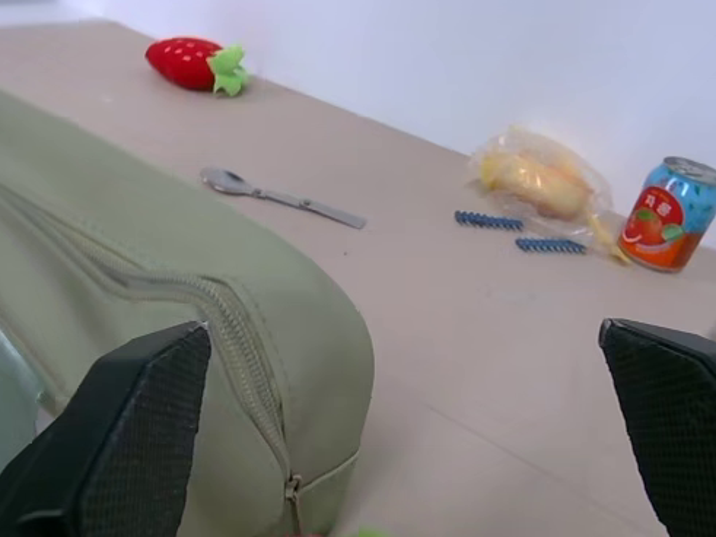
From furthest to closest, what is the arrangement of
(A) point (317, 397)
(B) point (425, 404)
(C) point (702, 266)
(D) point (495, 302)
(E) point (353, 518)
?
(C) point (702, 266), (D) point (495, 302), (B) point (425, 404), (E) point (353, 518), (A) point (317, 397)

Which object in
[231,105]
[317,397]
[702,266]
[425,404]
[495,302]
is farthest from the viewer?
[231,105]

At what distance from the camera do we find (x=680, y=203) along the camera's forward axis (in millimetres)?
488

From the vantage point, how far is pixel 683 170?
49.7 cm

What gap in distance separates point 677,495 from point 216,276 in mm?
111

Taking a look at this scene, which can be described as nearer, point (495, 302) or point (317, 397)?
point (317, 397)

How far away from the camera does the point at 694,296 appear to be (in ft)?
1.61

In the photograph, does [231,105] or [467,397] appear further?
[231,105]

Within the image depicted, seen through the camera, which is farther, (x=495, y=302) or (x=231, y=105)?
(x=231, y=105)

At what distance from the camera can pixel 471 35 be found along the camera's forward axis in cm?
61.9

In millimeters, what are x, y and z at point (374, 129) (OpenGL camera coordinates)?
(19, 167, -693)

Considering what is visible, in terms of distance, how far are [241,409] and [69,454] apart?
0.09 metres

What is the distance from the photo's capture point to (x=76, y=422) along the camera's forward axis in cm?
6.7

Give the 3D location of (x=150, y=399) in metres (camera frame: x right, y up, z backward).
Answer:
(-0.028, -0.017, -0.076)

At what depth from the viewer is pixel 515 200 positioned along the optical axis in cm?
56.6

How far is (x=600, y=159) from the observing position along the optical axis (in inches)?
23.65

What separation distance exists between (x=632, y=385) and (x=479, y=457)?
0.23m

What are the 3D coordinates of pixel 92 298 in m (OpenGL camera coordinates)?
(-0.073, -0.008, -0.157)

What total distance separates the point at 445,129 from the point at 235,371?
0.58 m

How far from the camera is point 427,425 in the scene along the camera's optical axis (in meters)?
0.32

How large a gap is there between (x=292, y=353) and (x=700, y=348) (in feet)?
0.36

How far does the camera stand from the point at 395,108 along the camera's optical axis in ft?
2.29
